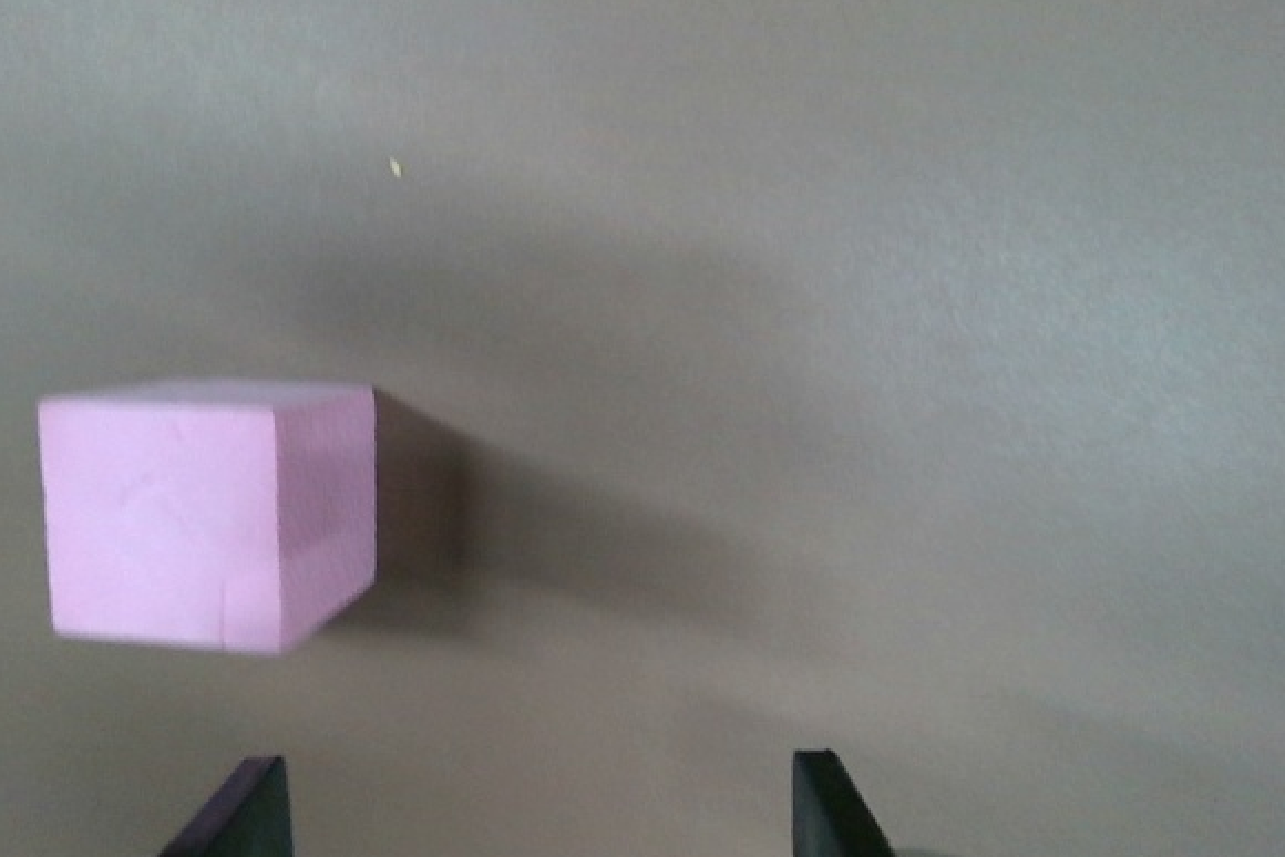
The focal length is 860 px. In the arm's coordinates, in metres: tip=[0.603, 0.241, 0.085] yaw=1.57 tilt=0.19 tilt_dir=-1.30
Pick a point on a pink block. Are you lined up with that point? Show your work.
Pink block: at (207, 503)
Where the gripper would land: (613, 604)
Gap right in the picture ≈ -0.087 m
Gap up in the picture ≈ 0.042 m
Picture right, in the arm's axes = (cos(yaw), sin(yaw)) = (cos(1.57), sin(1.57)) = (0.001, 1.000)
Picture up, in the arm's axes = (-sin(yaw), cos(yaw)) = (-1.000, 0.001)
Move = gap right × picture right + gap up × picture up = -0.087 × (0.001, 1.000) + 0.042 × (-1.000, 0.001) = (-0.042, -0.087) m
Goal = tip + move = (0.603, 0.241) + (-0.042, -0.087) = (0.561, 0.154) m
Length of the move = √((-0.042)² + (-0.087)²) = 0.097 m
Lined up (within 0.02 m)? 0.097 ≥ 0.02, so no
